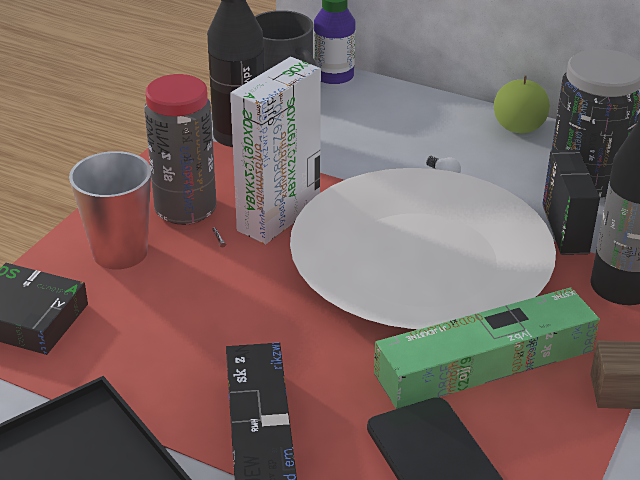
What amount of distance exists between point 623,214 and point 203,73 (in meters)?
2.043

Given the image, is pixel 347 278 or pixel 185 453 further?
pixel 347 278

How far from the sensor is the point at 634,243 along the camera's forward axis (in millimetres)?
1037

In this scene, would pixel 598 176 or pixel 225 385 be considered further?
pixel 598 176

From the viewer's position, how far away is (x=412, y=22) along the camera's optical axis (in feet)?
4.509

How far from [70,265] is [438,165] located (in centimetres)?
40.0

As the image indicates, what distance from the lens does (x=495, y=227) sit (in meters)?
1.161

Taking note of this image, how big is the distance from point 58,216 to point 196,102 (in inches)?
56.35

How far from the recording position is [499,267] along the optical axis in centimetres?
111.6

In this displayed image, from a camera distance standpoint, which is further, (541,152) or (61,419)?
(541,152)

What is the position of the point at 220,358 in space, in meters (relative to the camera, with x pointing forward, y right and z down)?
(1.020, -0.088, 0.104)

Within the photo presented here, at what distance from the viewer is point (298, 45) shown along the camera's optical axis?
4.365ft

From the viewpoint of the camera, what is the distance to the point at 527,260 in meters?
1.110

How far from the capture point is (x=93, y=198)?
105.6cm

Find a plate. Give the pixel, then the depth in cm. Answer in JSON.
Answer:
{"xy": [421, 246], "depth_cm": 114.3}

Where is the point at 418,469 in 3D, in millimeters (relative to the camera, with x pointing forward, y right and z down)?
(909, 77, 180)

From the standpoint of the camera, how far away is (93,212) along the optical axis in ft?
3.508

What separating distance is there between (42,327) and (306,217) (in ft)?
0.940
